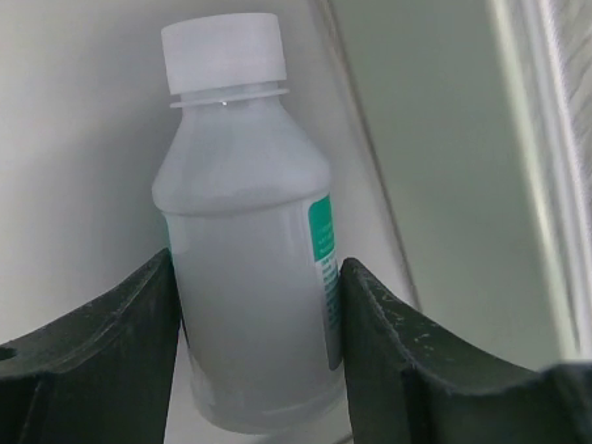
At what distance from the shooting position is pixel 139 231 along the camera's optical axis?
0.546 feet

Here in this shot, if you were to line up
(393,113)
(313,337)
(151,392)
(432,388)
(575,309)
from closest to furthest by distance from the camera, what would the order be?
(432,388) < (151,392) < (313,337) < (575,309) < (393,113)

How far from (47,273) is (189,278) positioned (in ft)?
0.200

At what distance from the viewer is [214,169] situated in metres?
0.114

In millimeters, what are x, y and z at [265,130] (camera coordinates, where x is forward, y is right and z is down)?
(117, -7, -21)

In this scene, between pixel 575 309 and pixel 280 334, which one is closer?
pixel 280 334

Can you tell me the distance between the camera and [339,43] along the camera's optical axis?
18.6 cm

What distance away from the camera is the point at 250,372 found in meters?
0.122

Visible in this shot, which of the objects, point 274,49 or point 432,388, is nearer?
point 432,388

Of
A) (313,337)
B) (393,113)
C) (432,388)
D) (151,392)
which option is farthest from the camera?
(393,113)

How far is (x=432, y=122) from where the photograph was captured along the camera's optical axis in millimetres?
161

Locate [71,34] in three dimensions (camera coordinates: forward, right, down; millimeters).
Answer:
(148, -67, -56)

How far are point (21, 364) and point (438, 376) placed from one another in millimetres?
57

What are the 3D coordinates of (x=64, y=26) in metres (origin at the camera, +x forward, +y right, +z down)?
(0.147, -0.068, -0.058)

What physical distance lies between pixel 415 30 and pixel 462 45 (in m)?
0.018

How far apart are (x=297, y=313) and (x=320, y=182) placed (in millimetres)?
31

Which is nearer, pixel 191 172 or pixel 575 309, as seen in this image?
pixel 191 172

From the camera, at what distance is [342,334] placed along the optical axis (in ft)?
0.440

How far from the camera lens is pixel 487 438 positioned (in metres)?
0.048

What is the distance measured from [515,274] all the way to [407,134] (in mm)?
57

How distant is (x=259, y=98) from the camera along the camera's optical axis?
0.387 feet

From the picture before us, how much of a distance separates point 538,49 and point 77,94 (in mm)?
127

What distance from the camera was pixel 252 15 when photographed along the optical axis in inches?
4.51
